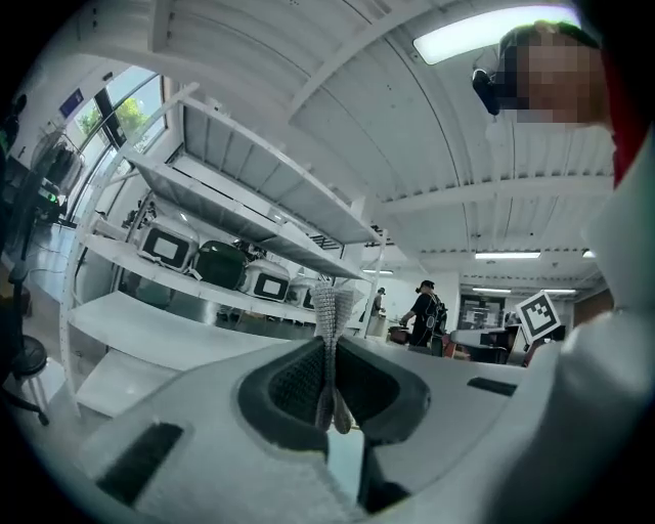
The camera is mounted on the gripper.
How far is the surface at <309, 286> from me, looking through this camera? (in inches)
45.7 in

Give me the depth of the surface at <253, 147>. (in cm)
78.8 cm

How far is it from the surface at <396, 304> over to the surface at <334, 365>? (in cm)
524.6 cm

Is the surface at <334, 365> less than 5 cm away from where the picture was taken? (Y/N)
N

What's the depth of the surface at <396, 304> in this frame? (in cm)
463.8 cm

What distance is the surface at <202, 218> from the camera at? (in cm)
99.8 cm

